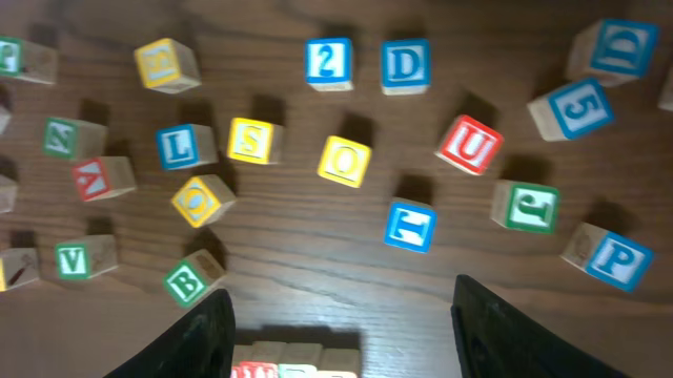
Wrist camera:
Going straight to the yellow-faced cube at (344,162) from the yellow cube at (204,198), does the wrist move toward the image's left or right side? right
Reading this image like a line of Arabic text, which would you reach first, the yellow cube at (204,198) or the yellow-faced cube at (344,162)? the yellow-faced cube
